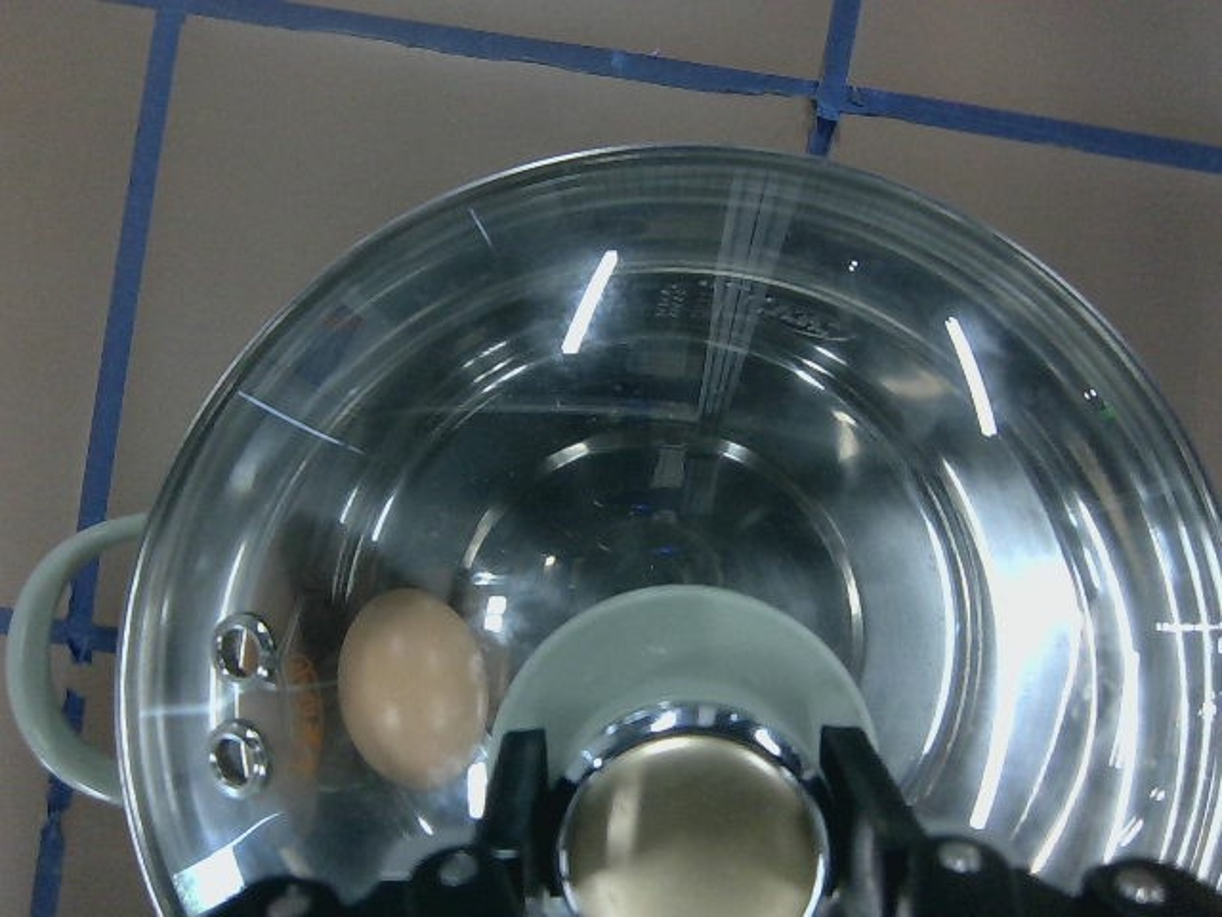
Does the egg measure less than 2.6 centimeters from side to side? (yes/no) No
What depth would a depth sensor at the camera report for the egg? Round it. About 22 centimeters
